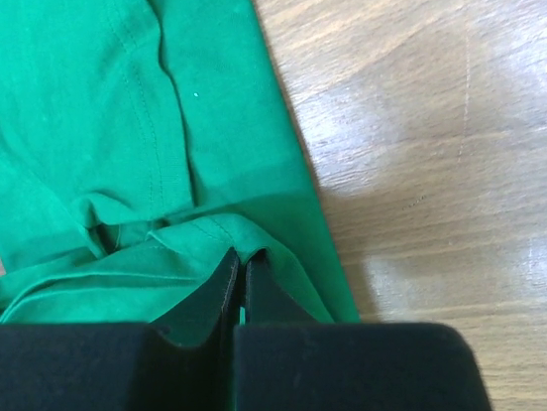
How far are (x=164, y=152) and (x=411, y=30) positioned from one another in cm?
11.9

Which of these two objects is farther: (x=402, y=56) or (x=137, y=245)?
(x=137, y=245)

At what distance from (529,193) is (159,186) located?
0.156 metres

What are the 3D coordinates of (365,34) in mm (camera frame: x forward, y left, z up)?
(145, -34, 63)

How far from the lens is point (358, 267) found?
6.65 inches

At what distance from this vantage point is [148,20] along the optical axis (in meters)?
0.171

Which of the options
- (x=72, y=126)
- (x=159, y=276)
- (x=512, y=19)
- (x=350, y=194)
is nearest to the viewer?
(x=512, y=19)

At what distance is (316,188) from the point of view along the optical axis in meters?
0.167

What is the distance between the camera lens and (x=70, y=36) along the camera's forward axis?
0.191 m

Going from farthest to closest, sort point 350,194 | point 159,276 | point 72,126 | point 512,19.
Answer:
point 72,126, point 159,276, point 350,194, point 512,19

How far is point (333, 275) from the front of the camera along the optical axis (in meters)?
0.172

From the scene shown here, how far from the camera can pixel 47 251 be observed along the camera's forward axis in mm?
247

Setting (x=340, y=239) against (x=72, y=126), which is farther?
(x=72, y=126)

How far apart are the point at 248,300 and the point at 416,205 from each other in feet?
0.287

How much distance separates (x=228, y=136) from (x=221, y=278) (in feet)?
0.273

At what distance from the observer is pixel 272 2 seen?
15.5 cm

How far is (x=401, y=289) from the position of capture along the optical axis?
0.164 m

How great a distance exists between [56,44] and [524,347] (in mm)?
254

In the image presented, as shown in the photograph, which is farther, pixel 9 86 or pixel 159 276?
pixel 9 86

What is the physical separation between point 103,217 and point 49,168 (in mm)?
47

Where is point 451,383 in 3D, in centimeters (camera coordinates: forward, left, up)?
(3.1, -1.4, -1.4)

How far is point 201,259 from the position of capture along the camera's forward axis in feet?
0.589

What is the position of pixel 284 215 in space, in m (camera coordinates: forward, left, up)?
(0.173, -0.005, -0.005)
